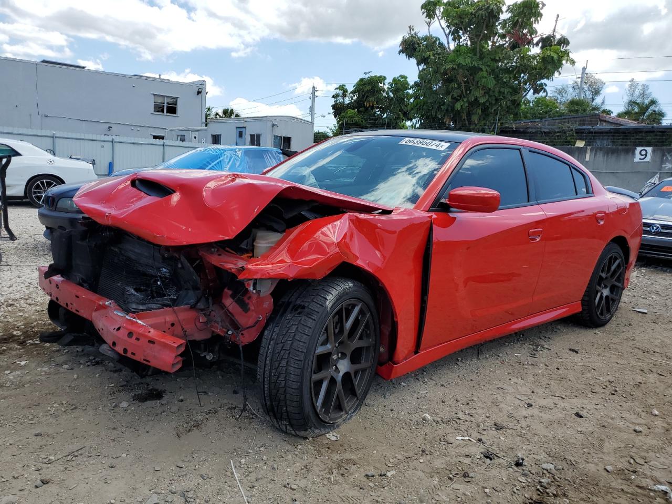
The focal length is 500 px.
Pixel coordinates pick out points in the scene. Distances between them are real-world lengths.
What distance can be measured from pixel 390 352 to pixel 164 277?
1276 millimetres

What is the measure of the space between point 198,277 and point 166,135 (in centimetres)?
2912

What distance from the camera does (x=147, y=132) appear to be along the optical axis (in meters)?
28.7

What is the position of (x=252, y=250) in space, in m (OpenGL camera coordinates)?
(-0.41, 0.01, -2.45)

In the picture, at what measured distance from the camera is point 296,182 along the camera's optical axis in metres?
3.32

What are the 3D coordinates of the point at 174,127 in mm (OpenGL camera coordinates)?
(-9354, 7194, -29250)

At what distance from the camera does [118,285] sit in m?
2.70

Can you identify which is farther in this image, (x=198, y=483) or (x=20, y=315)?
(x=20, y=315)

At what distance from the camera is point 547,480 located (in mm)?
2320

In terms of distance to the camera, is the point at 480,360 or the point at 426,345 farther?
the point at 480,360

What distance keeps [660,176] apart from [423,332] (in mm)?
15930

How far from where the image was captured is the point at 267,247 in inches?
94.7

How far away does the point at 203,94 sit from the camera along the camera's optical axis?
1187 inches

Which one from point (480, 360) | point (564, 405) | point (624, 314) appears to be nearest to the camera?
point (564, 405)

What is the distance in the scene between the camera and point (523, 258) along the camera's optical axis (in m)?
3.35

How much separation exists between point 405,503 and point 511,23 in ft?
51.2

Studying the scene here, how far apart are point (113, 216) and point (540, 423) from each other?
2.51 m

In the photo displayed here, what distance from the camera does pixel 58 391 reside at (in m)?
2.79

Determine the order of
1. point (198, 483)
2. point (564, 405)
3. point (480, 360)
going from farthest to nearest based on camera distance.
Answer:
point (480, 360) → point (564, 405) → point (198, 483)

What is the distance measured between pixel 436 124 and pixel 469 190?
1446 cm

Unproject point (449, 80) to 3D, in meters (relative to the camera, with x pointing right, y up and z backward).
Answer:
(3.48, 5.28, -15.52)

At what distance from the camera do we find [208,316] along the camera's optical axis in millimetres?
2465
